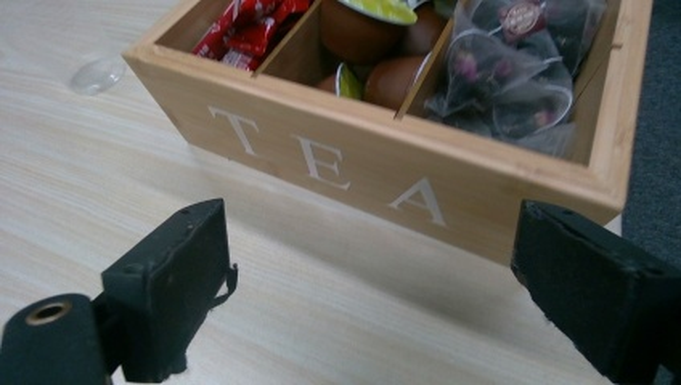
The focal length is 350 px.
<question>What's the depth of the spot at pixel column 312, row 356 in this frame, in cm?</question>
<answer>16.5 cm</answer>
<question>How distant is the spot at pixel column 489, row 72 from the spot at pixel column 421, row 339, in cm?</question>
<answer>12.7 cm</answer>
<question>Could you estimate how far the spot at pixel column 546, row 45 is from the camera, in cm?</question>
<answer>18.3 cm</answer>
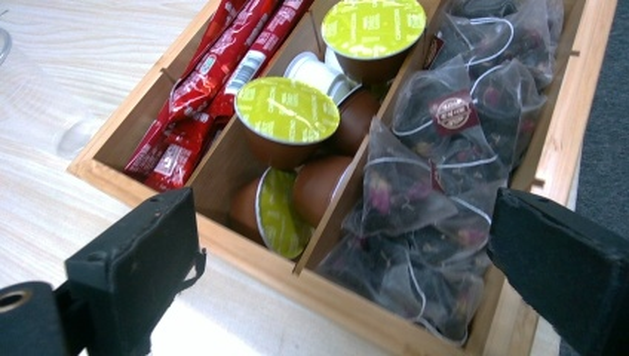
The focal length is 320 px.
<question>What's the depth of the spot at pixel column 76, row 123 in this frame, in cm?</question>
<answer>31.2 cm</answer>
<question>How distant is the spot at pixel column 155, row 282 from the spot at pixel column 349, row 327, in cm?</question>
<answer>7.2 cm</answer>
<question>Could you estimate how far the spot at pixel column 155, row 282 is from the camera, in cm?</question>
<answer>6.8 cm</answer>
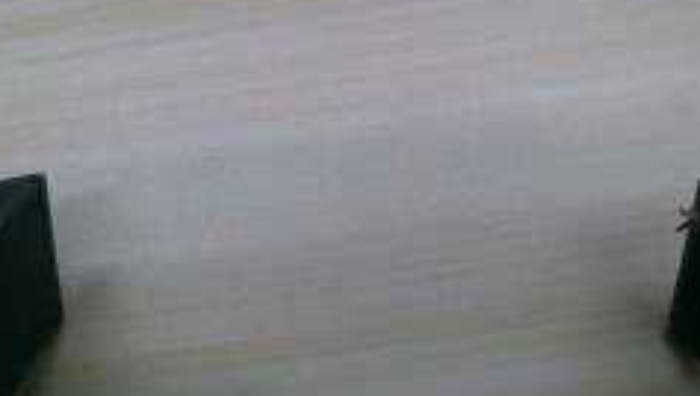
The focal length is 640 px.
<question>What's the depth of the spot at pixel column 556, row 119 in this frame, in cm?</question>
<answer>11.8 cm</answer>
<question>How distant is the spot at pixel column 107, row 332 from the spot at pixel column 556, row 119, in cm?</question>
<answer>8.6 cm</answer>
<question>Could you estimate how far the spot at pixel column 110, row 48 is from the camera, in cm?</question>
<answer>12.1 cm</answer>
